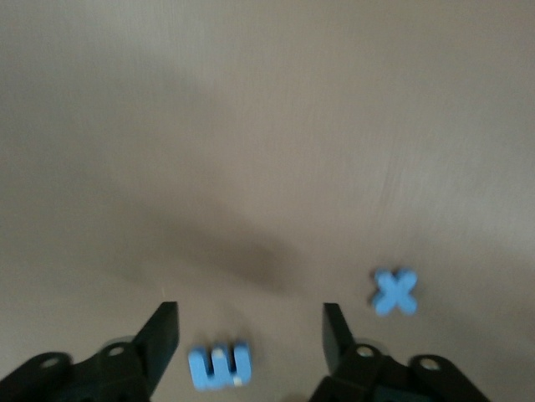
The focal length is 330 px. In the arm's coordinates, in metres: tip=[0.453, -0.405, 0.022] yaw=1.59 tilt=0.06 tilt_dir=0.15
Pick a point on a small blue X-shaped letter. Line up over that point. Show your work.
Small blue X-shaped letter: pixel (396, 286)
Where the gripper would land: (252, 301)
Error right in the image ≈ 0.083 m
Error up in the image ≈ 0.010 m
Image right, in the arm's axes = (cos(yaw), sin(yaw)) = (cos(1.59), sin(1.59)) = (-0.019, 1.000)
Image up, in the arm's axes = (-sin(yaw), cos(yaw)) = (-1.000, -0.019)
Move = error right · image right + error up · image up = 0.083 · (-0.019, 1.000) + 0.010 · (-1.000, -0.019) = (-0.012, 0.083) m
Target = tip + move = (0.453, -0.405) + (-0.012, 0.083) = (0.441, -0.322) m
Distance to move = √((-0.012)² + 0.083²) = 0.084 m
Lined up before moving (within 0.02 m)? 0.084 ≥ 0.02, so no
